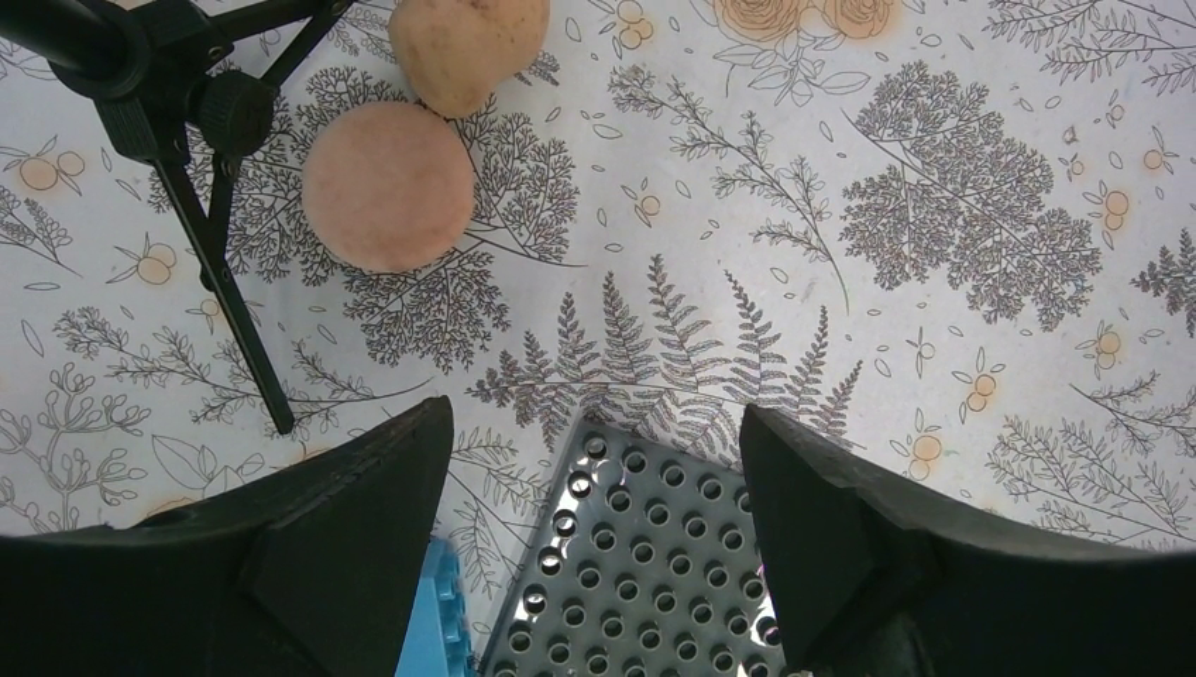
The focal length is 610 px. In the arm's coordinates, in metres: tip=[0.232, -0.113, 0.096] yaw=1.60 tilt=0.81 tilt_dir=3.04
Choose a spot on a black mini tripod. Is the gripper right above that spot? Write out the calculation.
Black mini tripod: at (130, 57)
Spot straight below the gripper: (564, 377)
Offset right in the image ≈ -0.108 m
Offset up in the image ≈ 0.087 m
Image right, in the arm's axes = (cos(yaw), sin(yaw)) = (cos(1.60), sin(1.60)) = (-0.029, 1.000)
Image up, in the arm's axes = (-sin(yaw), cos(yaw)) = (-1.000, -0.029)
Move = offset right · image right + offset up · image up = -0.108 · (-0.029, 1.000) + 0.087 · (-1.000, -0.029) = (-0.084, -0.111) m
Target = tip + move = (0.232, -0.113) + (-0.084, -0.111) = (0.148, -0.224) m
Distance to move = √((-0.084)² + (-0.111)²) = 0.139 m
Lined up (within 0.02 m)? 0.139 ≥ 0.02, so no
